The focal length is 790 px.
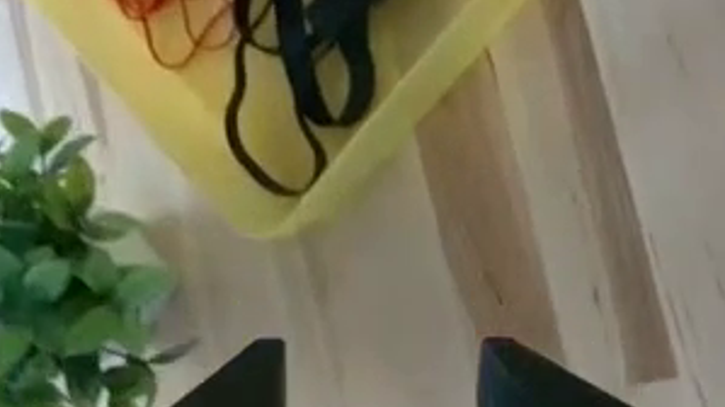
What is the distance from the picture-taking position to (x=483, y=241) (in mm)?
372

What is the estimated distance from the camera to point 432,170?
0.383 m

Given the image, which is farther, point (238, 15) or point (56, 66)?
point (56, 66)

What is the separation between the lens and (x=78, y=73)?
46.4 centimetres

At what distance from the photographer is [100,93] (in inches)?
18.02

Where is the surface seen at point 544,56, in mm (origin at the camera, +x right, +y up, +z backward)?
(82, 66, -365)

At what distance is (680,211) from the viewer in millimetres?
342

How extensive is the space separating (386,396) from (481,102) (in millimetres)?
150

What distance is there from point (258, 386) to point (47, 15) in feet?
1.372

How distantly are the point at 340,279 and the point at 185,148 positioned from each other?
0.107 meters

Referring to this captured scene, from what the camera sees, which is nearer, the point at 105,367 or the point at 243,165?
the point at 105,367

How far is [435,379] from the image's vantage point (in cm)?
38.0

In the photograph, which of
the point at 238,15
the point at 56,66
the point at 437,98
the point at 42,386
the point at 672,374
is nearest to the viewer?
the point at 42,386

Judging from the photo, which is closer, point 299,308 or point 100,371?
point 100,371

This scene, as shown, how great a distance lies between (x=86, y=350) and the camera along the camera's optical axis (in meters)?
0.317

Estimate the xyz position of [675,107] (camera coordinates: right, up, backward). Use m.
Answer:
(0.133, 0.041, -0.344)

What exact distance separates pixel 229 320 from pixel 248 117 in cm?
11.0

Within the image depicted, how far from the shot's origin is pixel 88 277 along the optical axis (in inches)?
12.64

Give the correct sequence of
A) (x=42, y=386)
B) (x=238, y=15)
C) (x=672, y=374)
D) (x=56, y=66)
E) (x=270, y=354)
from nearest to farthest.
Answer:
(x=270, y=354) → (x=42, y=386) → (x=672, y=374) → (x=238, y=15) → (x=56, y=66)

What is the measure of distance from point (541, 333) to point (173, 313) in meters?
0.201

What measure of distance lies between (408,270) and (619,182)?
10.5 centimetres

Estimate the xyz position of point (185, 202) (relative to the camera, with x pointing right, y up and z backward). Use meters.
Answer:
(-0.099, 0.000, -0.433)

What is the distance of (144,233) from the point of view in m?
0.443
